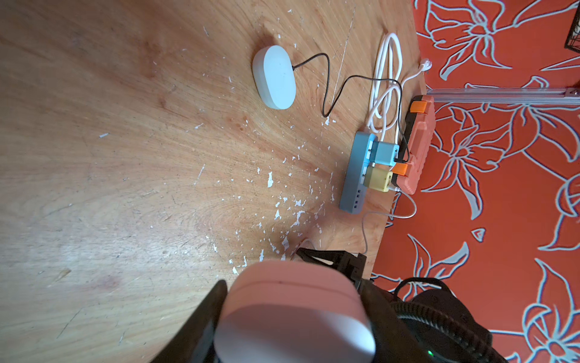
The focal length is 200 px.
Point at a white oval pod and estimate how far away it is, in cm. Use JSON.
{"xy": [275, 74], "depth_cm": 20.9}
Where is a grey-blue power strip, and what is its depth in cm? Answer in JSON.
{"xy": [351, 182], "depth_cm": 41.7}
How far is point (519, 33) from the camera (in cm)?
50.6
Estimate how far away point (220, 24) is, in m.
0.183
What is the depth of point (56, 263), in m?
0.139
